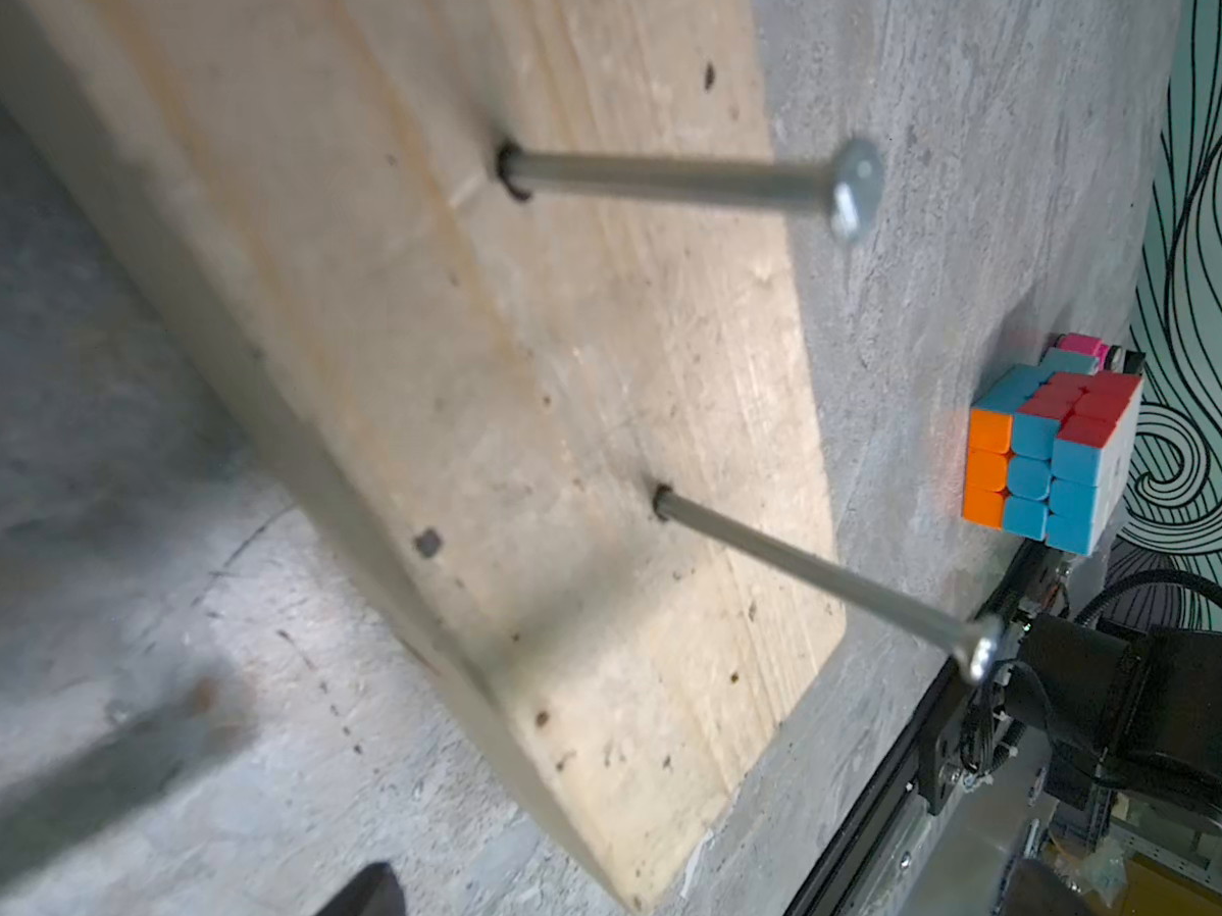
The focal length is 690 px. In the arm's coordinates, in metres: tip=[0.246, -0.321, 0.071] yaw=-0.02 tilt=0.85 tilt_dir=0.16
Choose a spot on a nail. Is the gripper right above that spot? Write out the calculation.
Nail: pixel (841, 185)
Spot straight below the gripper: (595, 802)
Gap right in the image ≈ -0.009 m (as if seen from straight overhead; perspective puts the point's pixel right of the landing spot)
Gap up in the image ≈ 0.083 m
Image right, in the arm's axes = (cos(yaw), sin(yaw)) = (cos(-0.02), sin(-0.02)) = (1.000, -0.020)
Image up, in the arm's axes = (-sin(yaw), cos(yaw)) = (0.020, 1.000)
Move = gap right × image right + gap up × image up = -0.009 × (1.000, -0.020) + 0.083 × (0.020, 1.000) = (-0.007, 0.083) m
Goal = tip + move = (0.246, -0.321) + (-0.007, 0.083) = (0.239, -0.238) m
Length of the move = √((-0.007)² + 0.083²) = 0.083 m
Lined up (within 0.02 m)? 0.083 ≥ 0.02, so no
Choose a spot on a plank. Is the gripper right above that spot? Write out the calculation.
Plank: pixel (269, 57)
Spot straight below the gripper: (595, 802)
Gap right in the image ≈ -0.030 m
Gap up in the image ≈ 0.093 m
Image right, in the arm's axes = (cos(yaw), sin(yaw)) = (cos(-0.02), sin(-0.02)) = (1.000, -0.020)
Image up, in the arm's axes = (-sin(yaw), cos(yaw)) = (0.020, 1.000)
Move = gap right × image right + gap up × image up = -0.030 × (1.000, -0.020) + 0.093 × (0.020, 1.000) = (-0.028, 0.094) m
Goal = tip + move = (0.246, -0.321) + (-0.028, 0.094) = (0.218, -0.227) m
Length of the move = √((-0.028)² + 0.094²) = 0.098 m
Lined up (within 0.02 m)? 0.098 ≥ 0.02, so no
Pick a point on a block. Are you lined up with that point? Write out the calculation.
Block: pixel (1024, 516)
Spot straight below the gripper: (595, 802)
Gap right in the image ≈ 0.251 m
Gap up in the image ≈ -0.029 m (as if seen from straight overhead; perspective puts the point's pixel above the landing spot)
Image right, in the arm's axes = (cos(yaw), sin(yaw)) = (cos(-0.02), sin(-0.02)) = (1.000, -0.020)
Image up, in the arm's axes = (-sin(yaw), cos(yaw)) = (0.020, 1.000)
Move = gap right × image right + gap up × image up = 0.251 × (1.000, -0.020) + (-0.029) × (0.020, 1.000) = (0.250, -0.034) m
Goal = tip + move = (0.246, -0.321) + (0.250, -0.034) = (0.496, -0.355) m
Length of the move = √(0.250² + (-0.034)²) = 0.252 m
Lined up (within 0.02 m)? 0.252 ≥ 0.02, so no
